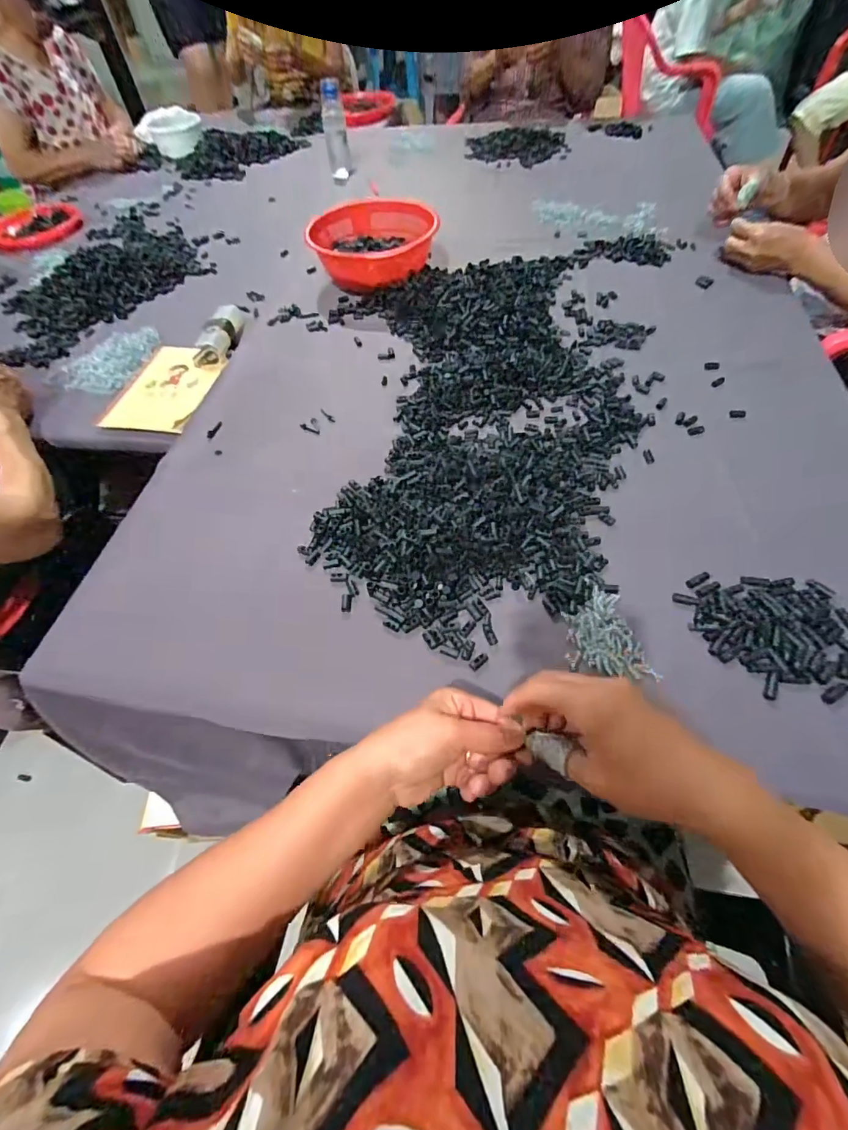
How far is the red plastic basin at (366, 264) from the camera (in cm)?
89.4
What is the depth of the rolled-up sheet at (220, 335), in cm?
81.1
